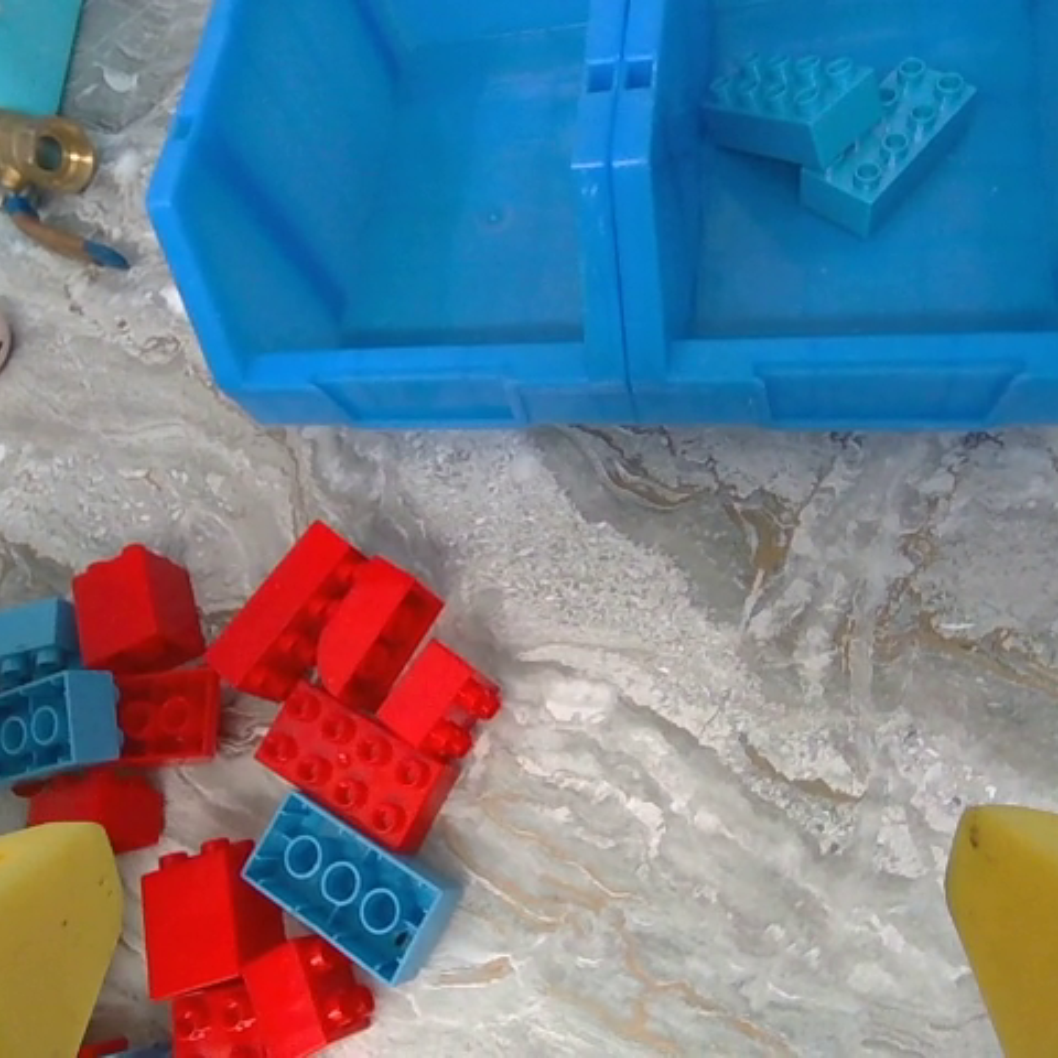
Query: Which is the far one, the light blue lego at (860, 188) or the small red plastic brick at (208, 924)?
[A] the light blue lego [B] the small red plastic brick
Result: A
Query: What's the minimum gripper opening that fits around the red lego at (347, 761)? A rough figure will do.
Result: 3 centimeters
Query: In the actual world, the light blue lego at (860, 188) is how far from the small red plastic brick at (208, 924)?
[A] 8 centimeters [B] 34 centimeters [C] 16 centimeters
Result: B
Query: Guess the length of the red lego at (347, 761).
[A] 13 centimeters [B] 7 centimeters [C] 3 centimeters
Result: B
